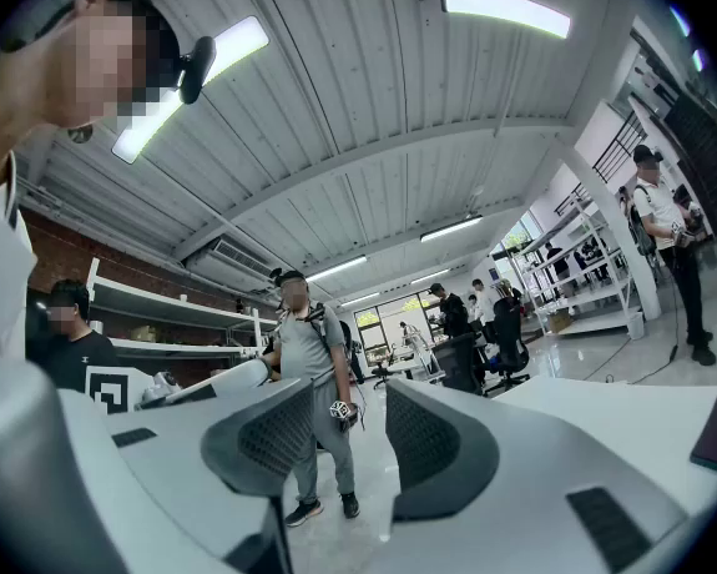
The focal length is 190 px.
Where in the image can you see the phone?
[715,432]

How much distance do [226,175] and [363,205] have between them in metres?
1.73

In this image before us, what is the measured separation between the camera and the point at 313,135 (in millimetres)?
1414

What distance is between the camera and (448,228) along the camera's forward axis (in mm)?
2953

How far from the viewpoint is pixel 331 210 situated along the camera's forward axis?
7.921ft

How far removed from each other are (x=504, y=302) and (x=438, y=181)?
1.83 meters

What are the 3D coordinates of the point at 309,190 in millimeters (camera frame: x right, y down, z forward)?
(-560, -1130, 2005)

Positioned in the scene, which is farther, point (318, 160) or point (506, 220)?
point (506, 220)

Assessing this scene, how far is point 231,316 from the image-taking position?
2.01 meters

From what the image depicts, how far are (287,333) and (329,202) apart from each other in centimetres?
177.6

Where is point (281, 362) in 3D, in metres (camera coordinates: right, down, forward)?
(-0.509, 0.504, 1.146)

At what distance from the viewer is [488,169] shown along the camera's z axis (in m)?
2.27

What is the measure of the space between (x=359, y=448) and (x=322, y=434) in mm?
1233

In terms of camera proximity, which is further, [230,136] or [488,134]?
[488,134]

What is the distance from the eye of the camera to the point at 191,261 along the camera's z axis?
2023 millimetres

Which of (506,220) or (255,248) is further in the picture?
(506,220)

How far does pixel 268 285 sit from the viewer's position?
3301mm

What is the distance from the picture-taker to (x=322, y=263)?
3587 millimetres
